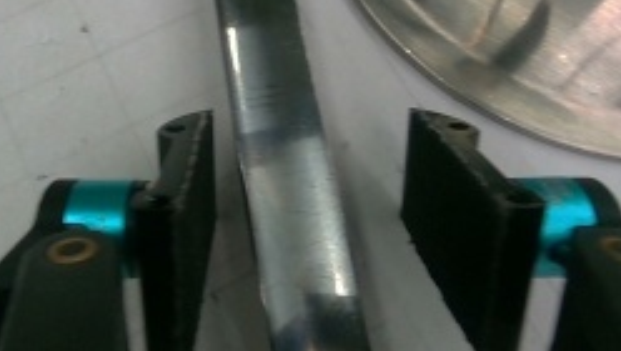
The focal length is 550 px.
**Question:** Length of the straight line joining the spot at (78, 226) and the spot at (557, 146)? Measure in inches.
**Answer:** ~3.8 inches

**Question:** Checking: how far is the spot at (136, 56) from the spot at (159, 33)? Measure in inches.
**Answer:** About 0.3 inches apart.

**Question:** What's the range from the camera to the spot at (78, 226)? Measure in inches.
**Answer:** Roughly 2.7 inches from the viewpoint.

